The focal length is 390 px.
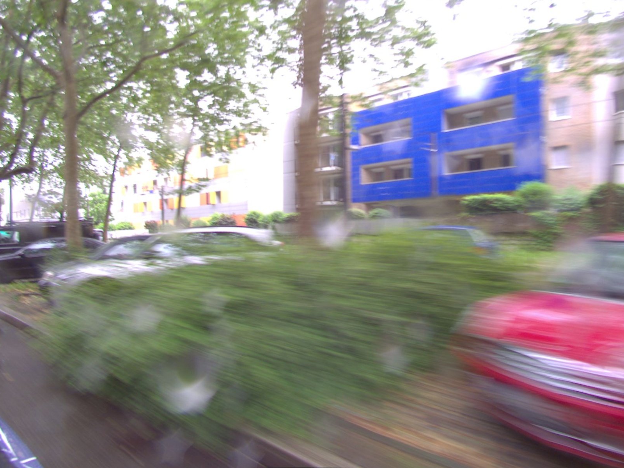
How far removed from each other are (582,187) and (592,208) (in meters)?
4.66

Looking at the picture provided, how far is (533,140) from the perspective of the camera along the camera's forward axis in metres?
22.3

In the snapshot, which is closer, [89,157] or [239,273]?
[239,273]

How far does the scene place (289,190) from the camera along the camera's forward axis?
34.6 metres

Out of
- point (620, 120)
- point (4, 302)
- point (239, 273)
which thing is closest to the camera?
point (239, 273)

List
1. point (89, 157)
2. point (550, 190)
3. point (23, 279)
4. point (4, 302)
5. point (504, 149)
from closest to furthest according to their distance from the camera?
point (4, 302)
point (23, 279)
point (550, 190)
point (504, 149)
point (89, 157)

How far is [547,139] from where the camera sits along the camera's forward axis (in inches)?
914

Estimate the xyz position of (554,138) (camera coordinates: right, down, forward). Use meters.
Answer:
(14.18, -5.45, 23.01)

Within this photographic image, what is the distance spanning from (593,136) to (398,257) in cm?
2275

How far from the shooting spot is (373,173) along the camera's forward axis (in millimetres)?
31037

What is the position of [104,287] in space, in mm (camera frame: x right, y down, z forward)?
(-3280, 825, 6105)

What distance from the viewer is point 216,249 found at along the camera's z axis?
185 inches

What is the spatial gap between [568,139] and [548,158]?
1.38 metres

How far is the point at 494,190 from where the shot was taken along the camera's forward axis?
23652 millimetres

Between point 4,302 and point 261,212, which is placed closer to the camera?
point 4,302

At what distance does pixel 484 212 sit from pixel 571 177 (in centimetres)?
611

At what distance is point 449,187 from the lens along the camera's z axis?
2539 cm

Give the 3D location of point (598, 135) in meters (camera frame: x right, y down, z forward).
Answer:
(16.36, -5.45, 22.49)

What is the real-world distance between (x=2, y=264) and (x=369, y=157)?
23225mm

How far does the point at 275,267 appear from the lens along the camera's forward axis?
508 centimetres

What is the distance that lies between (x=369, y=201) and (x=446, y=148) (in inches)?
258

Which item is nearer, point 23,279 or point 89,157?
point 23,279

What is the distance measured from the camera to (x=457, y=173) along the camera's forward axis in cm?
2506
